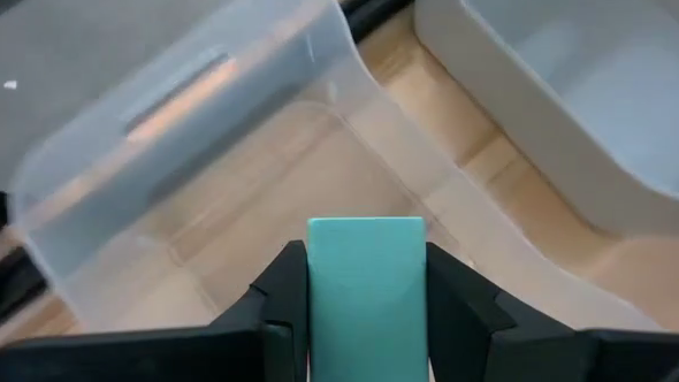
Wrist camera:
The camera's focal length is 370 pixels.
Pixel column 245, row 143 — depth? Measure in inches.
8.2in
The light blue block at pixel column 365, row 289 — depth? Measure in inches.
3.4in
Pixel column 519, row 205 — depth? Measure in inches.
7.8in
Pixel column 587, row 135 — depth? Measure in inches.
5.8in
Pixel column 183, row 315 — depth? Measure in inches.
7.5in
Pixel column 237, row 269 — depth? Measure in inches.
7.7in
